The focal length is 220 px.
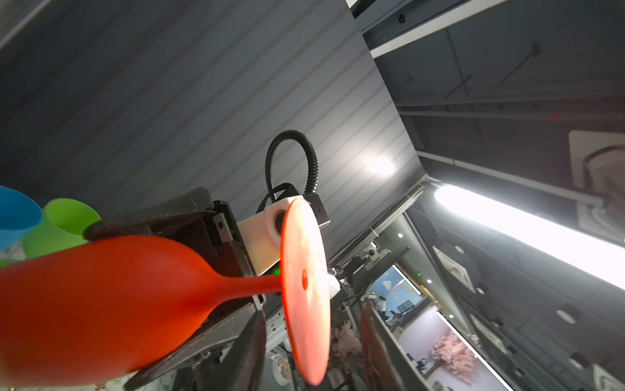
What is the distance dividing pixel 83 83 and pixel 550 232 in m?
1.15

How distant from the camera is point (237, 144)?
2.130ft

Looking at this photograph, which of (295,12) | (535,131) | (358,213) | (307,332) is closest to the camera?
(307,332)

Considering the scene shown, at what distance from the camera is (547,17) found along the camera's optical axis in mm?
1788

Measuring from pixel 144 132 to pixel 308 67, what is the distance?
0.48 m

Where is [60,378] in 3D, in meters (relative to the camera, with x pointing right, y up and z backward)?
(-0.113, -0.077, -0.098)

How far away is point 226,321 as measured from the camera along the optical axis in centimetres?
15.2

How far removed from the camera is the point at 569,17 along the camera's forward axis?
5.532 ft

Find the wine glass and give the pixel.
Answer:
[101,305]

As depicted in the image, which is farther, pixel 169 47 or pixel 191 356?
pixel 169 47

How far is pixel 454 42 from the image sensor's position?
8.326 feet

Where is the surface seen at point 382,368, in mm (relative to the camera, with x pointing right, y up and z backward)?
(21, -50, -67)

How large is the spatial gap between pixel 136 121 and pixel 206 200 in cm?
55.0

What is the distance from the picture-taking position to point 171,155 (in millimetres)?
612

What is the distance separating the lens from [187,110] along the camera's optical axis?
590 millimetres

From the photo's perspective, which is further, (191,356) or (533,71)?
(533,71)

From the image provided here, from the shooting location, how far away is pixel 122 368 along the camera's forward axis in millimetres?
103
